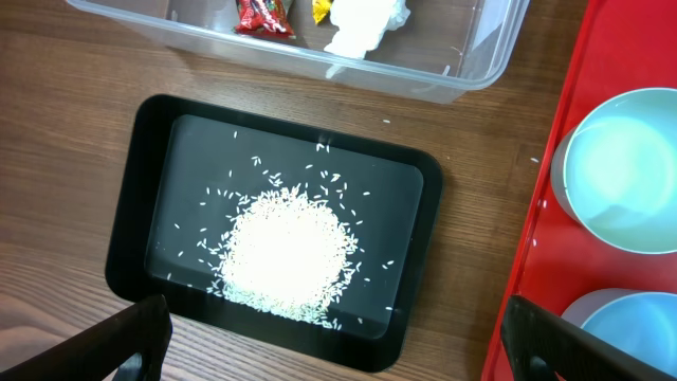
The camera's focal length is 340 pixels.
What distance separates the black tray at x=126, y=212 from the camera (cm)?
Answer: Approx. 31.4 cm.
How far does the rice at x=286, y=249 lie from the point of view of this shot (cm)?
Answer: Approx. 32.2 cm.
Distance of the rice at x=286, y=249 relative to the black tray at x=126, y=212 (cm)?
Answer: Approx. 15.0 cm.
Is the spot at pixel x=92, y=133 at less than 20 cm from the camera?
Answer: No.
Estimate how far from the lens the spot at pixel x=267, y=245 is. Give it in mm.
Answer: Approx. 324 mm.
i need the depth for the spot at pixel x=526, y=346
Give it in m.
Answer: Approx. 0.084 m.
